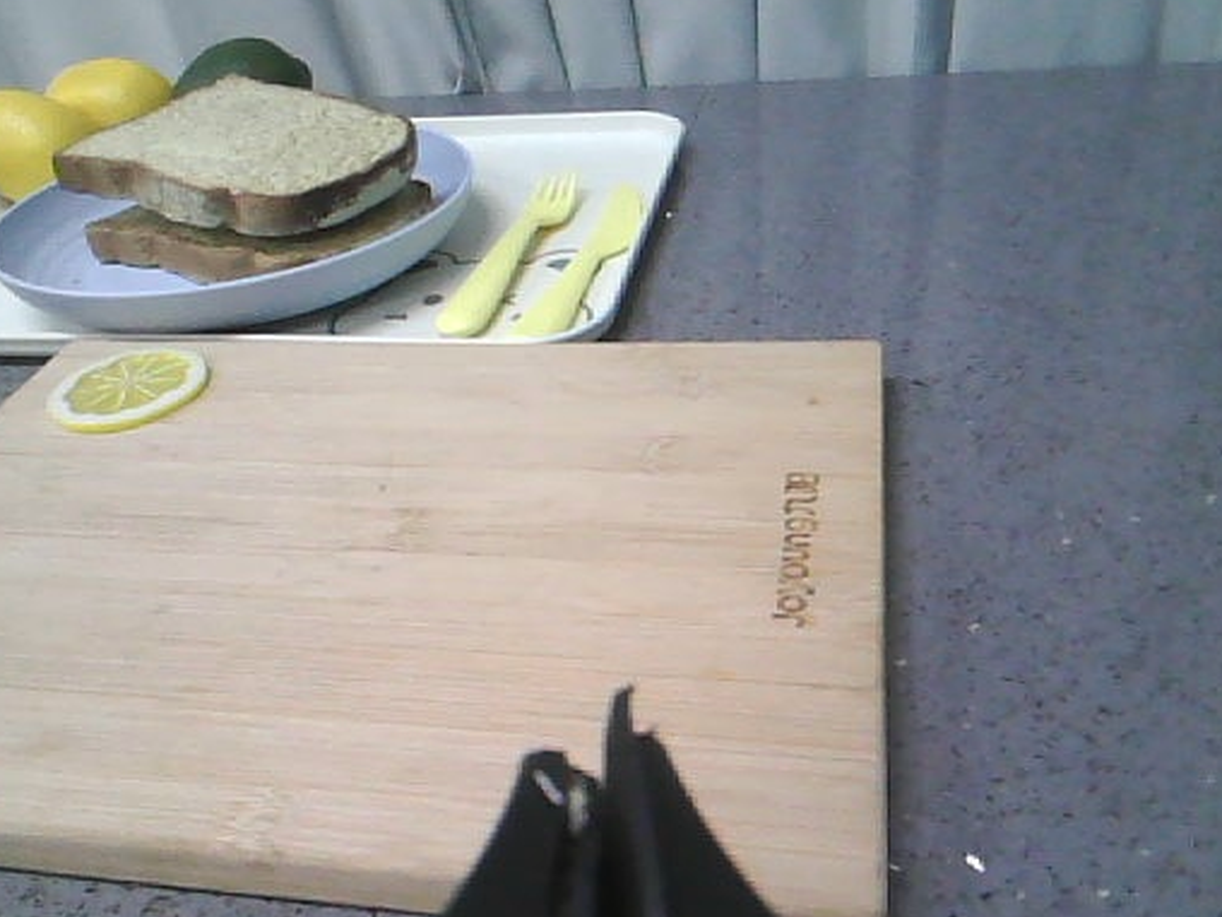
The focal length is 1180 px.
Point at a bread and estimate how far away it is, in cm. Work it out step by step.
Pixel: (248, 155)
Edge pixels: (103, 130), (404, 186)
Apparent span = √((404 − 103)² + (186 − 130)²) = 306 px
Real span ≈ 15.0 cm
Depth = focal length × real span / apparent span = 1180 × 15.0 / 306 = 57.8 cm
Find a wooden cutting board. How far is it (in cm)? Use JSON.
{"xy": [253, 641], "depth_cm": 33.2}
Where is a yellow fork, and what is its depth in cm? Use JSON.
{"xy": [467, 316], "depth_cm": 49.4}
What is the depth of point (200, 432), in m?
0.428
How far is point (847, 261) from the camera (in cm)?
52.5
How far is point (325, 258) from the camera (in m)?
0.508
